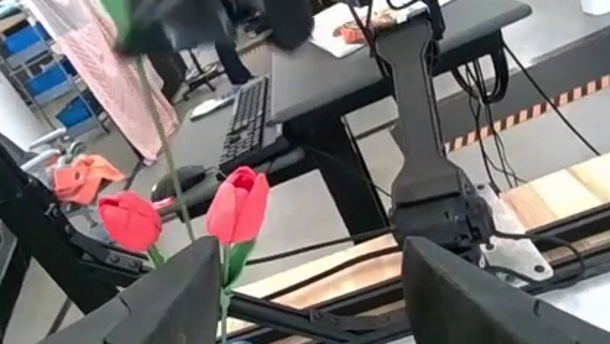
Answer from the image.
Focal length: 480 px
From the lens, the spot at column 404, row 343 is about 0.509 metres away.
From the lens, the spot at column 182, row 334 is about 0.075 metres away.
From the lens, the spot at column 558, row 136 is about 2.129 metres away.
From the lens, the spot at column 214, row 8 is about 0.311 metres away.
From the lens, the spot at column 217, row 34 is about 0.322 metres away.
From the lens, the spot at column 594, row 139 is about 2.014 metres away.
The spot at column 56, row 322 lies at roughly 2.544 metres from the camera.
